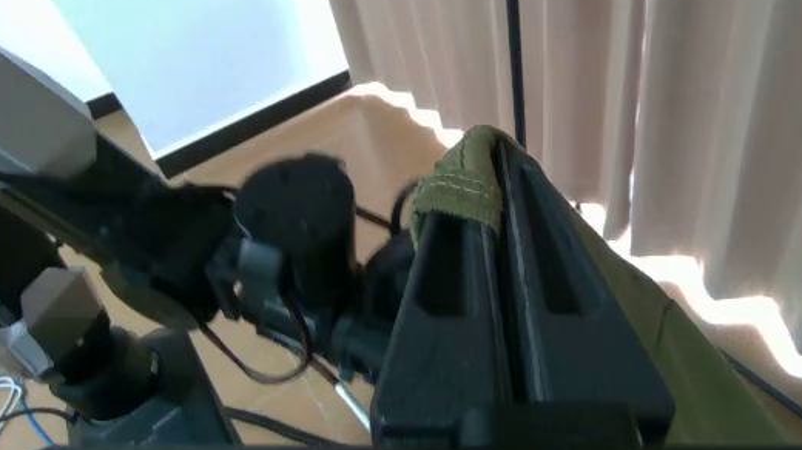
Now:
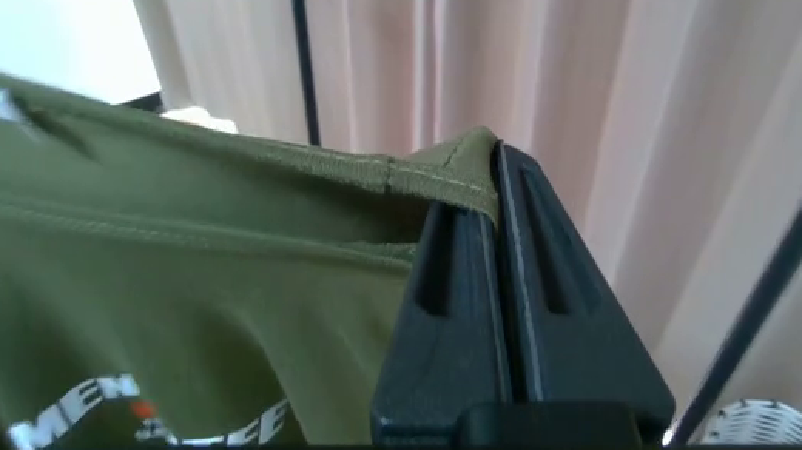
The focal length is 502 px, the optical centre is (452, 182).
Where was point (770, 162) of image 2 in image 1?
out of view
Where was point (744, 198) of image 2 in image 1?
out of view
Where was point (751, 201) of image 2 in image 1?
out of view
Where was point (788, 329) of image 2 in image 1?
out of view
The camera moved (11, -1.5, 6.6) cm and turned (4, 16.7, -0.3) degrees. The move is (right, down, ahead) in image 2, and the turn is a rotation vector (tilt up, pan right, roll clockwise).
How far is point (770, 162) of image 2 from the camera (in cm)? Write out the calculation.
In image 1: out of view, so can't triangulate
Estimated depth ≈ 61.1 cm
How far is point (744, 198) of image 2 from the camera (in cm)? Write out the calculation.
In image 1: out of view, so can't triangulate
Estimated depth ≈ 65.2 cm
